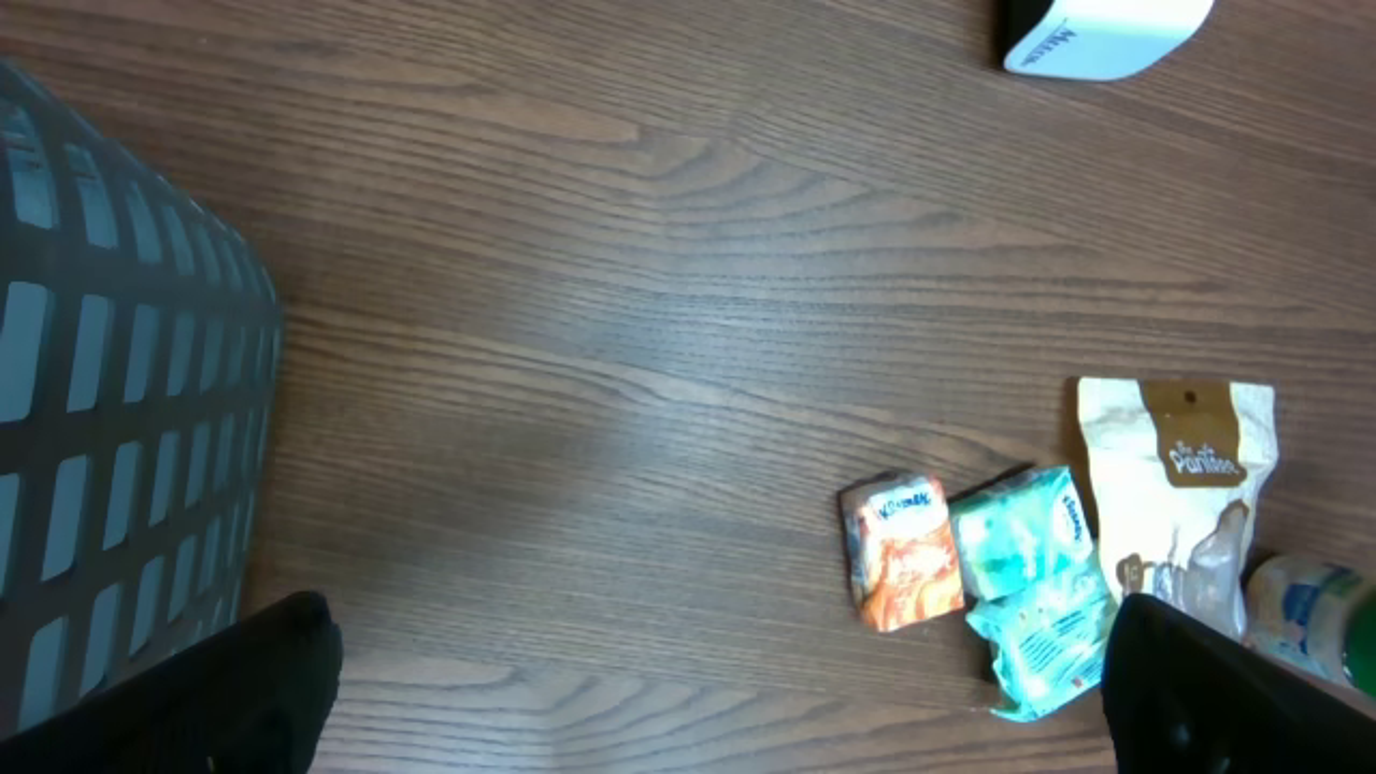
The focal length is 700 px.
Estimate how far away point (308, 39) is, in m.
0.326
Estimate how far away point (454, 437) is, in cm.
34.5
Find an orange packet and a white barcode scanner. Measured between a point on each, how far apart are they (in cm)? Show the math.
Orange packet: at (899, 540), depth ≈ 36.1 cm
White barcode scanner: at (1082, 39), depth ≈ 36.6 cm
Gap in the image plane ≈ 28.1 cm
Depth gap = 36.6 - 36.1 = 0.5 cm
Straight-line distance = sqrt(gap in the image plane^2 + depth gap^2) = sqrt(28.1^2 + 0.5^2) = 28.1 cm
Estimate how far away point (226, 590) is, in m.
0.274
